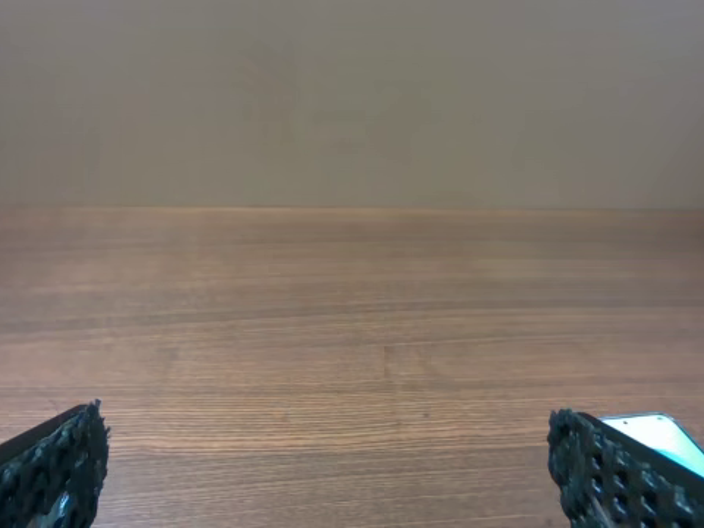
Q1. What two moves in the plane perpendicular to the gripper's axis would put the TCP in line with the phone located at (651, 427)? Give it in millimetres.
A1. It's 210 mm to the right and 163 mm down.

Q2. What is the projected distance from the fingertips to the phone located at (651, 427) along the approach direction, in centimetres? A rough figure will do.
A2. 16 cm or so.

